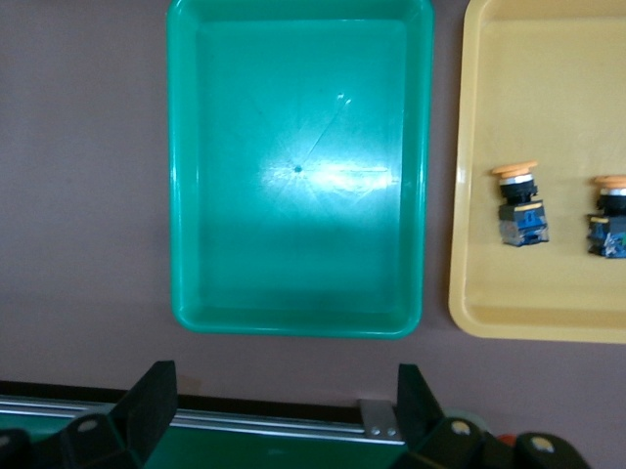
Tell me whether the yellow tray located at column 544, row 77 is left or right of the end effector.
For the yellow tray located at column 544, row 77, it's right.
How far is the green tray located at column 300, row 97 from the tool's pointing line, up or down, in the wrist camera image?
17.4 cm up relative to the gripper axis.
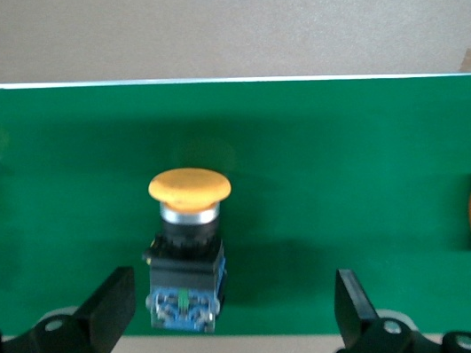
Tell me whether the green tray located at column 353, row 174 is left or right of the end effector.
For the green tray located at column 353, row 174, it's right.
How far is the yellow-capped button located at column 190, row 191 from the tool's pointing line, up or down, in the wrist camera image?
4.1 cm up relative to the gripper axis.
